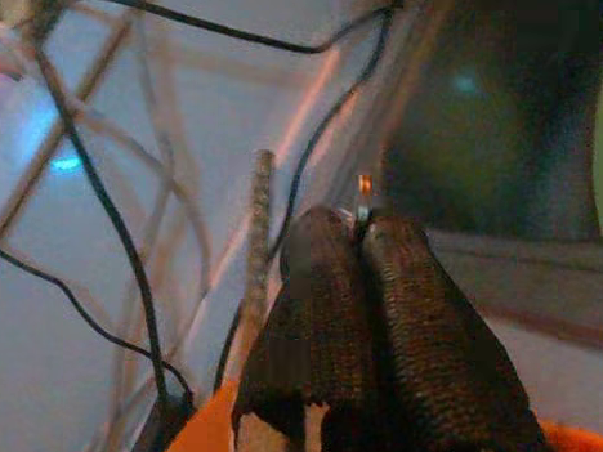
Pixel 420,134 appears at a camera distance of 38.6 cm.
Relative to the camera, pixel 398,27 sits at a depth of 45.5 cm.
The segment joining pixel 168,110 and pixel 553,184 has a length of 30.8 cm.
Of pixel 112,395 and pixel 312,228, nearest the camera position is pixel 312,228.
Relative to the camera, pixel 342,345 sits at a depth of 6.1 cm.
